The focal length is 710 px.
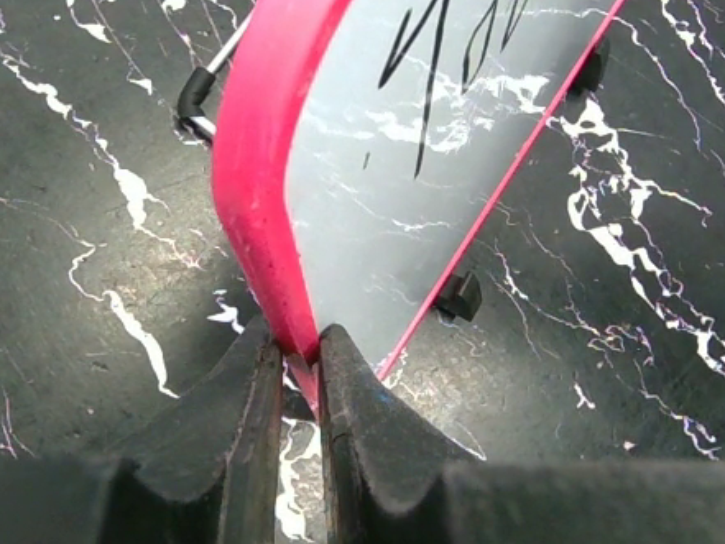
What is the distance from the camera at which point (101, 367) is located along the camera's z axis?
302 mm

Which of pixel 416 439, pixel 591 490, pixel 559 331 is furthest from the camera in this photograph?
pixel 559 331

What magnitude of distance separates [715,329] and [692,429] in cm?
5.7

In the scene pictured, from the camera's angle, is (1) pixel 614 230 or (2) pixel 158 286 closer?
(2) pixel 158 286

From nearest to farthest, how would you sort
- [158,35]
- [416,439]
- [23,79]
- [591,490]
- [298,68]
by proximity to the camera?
[591,490] < [298,68] < [416,439] < [23,79] < [158,35]

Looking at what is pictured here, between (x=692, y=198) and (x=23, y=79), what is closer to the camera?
(x=23, y=79)

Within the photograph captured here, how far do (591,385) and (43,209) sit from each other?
0.28 meters

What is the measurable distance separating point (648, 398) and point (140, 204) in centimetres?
27.6

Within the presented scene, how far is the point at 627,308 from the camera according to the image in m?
0.39

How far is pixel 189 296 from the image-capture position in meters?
0.32

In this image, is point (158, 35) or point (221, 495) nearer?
point (221, 495)

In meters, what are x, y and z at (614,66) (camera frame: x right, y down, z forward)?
(0.141, -0.116, 0.405)

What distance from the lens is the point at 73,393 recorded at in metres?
0.30

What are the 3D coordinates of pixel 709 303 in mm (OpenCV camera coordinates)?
(189, 17, 402)

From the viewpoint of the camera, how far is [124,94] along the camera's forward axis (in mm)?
321

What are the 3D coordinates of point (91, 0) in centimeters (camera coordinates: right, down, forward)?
(-12.8, -12.8, 32.2)

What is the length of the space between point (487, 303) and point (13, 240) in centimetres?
22.5

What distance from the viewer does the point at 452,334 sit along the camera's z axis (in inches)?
13.95

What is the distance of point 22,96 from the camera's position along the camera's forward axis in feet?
1.01

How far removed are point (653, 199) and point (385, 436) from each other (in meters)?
0.36

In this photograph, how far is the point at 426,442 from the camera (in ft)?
0.28

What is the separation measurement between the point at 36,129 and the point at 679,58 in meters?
0.35

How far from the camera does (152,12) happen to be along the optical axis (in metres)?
0.33
